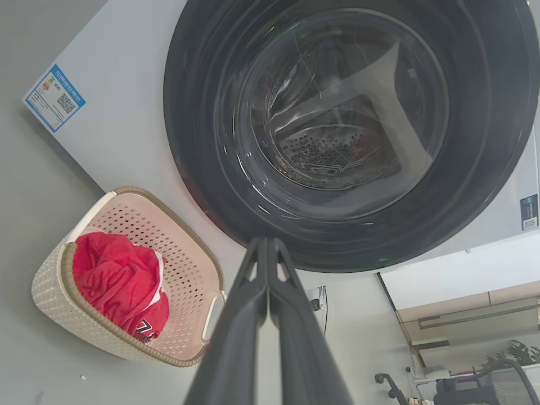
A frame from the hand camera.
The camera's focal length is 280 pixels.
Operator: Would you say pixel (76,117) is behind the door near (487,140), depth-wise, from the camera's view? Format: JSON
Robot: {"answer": true}
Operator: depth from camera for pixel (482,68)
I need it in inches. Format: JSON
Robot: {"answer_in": 11.5}
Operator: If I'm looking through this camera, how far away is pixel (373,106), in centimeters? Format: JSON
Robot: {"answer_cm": 37.5}
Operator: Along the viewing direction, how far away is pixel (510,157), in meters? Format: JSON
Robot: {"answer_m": 0.318}
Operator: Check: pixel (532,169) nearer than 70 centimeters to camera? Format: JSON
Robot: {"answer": true}
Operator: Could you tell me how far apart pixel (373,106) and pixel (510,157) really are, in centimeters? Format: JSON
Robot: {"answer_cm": 17.0}
